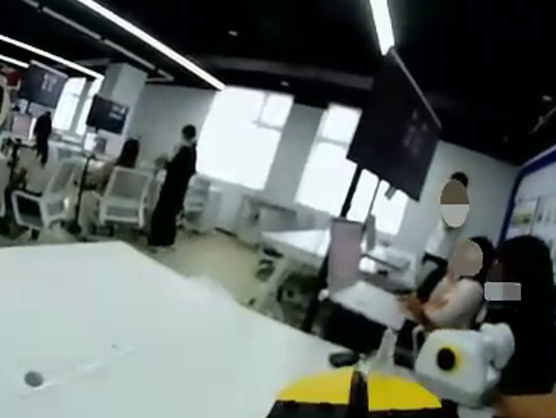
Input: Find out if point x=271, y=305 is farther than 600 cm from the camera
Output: No.
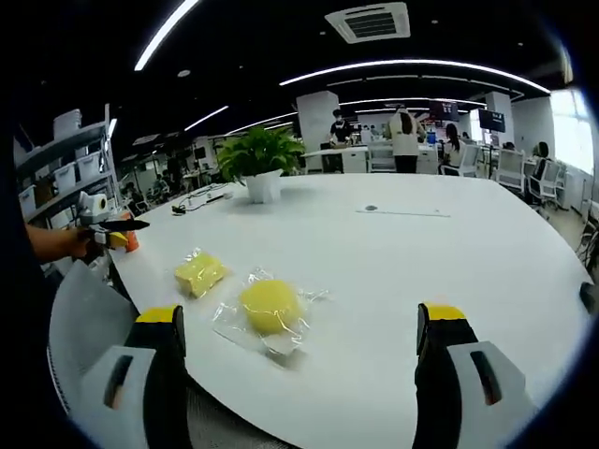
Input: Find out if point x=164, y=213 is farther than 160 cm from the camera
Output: No.
